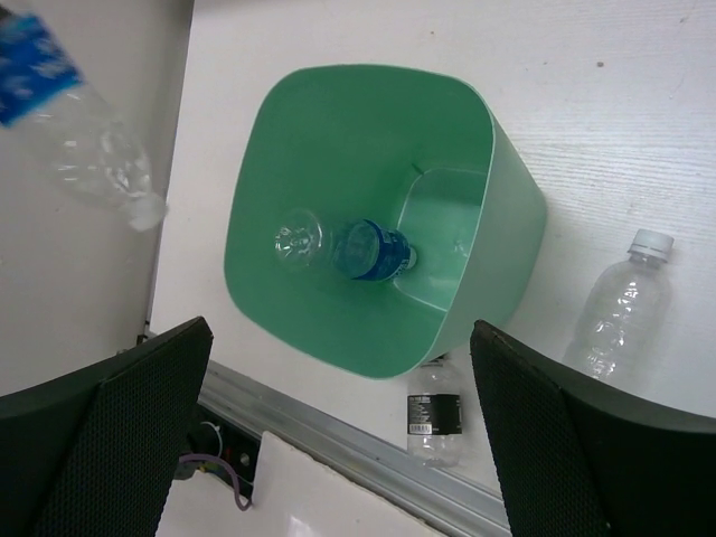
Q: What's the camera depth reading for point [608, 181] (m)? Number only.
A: 0.443
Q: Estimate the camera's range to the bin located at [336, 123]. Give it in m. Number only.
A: 0.390
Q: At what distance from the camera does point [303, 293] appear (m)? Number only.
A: 0.405
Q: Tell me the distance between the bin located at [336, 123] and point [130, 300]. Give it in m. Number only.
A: 0.720
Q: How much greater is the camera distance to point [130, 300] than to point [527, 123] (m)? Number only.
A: 0.426
